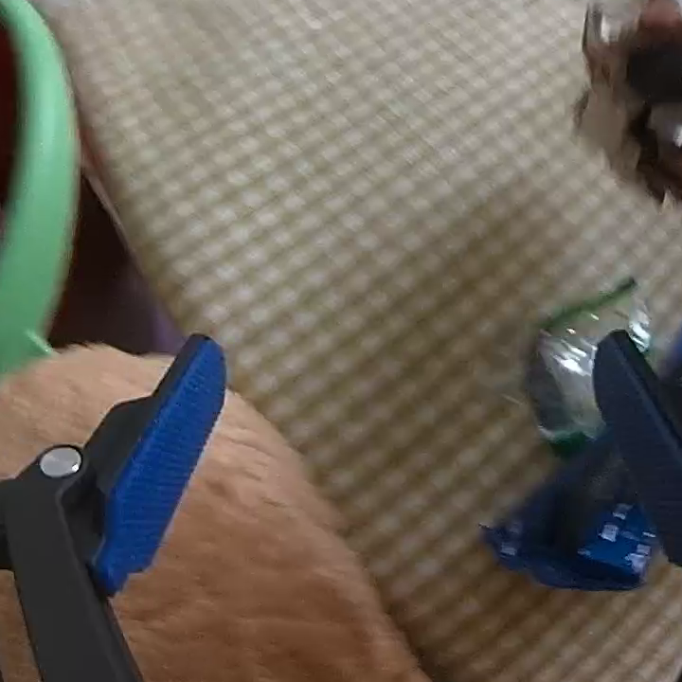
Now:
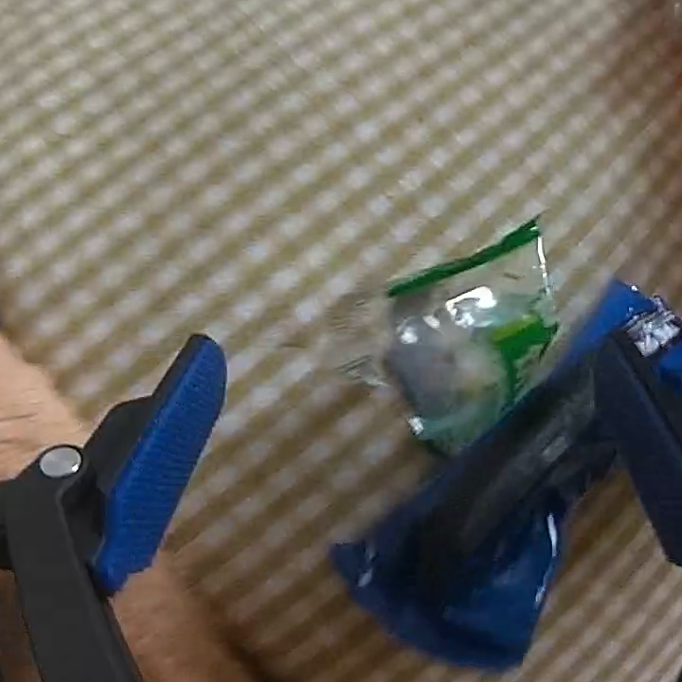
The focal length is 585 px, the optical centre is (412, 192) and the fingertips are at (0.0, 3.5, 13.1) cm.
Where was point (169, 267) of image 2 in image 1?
[350, 314]
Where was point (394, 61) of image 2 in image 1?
[516, 155]
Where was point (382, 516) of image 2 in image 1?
[517, 506]
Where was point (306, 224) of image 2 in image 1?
[456, 280]
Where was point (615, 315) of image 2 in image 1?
out of view
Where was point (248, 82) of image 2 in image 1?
[405, 171]
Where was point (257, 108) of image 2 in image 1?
[413, 192]
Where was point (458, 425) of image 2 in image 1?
[577, 431]
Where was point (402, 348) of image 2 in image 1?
[532, 375]
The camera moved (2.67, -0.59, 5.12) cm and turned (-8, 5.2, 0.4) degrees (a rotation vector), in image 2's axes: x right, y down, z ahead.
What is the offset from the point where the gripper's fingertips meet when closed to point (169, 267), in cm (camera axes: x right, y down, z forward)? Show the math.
In image 1: (350, 314)
Lens distortion: too large to triangulate
Depth ~ 14.7 cm
Right of the camera ~ -6.5 cm
Down from the camera ~ 2.0 cm
From the fingertips = (right, down, depth) - fingertips = (-6.5, 2.0, 14.7) - (0.0, 3.5, 13.1) = (-6.5, -1.5, 1.6) cm
Between the fingers? no
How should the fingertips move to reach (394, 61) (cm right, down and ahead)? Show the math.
In image 1: (516, 155)
Lens distortion: small
Corrected for the turn = (516, 155) rotated by (8, -5.2, -0.4) degrees = (463, 72)
Shift in x = 463 - 394 = 69 px
Pixels from centre = 463 - 412 = 51 px
Depth = (focal length * move right - pixels from centre * move ahead) / shift = (585 * 2.67 - 51 * 5.12) / 69 = (1561.95 - 261.12) / 69 = 1300.83 / 69 = 18.9 cm
Right of the camera = (x - centre x) * depth / focal length = (394 - 412) * 18.9 / 585 = -0.6 cm
Down from the camera = (y - centre y) * depth / focal length = (61 - 192) * 18.9 / 585 = -4.2 cm
From the fingertips = (right, down, depth) - fingertips = (-0.6, -4.2, 18.9) - (0.0, 3.5, 13.1) = (-0.6, -7.7, 5.8) cm
Between the fingers? no
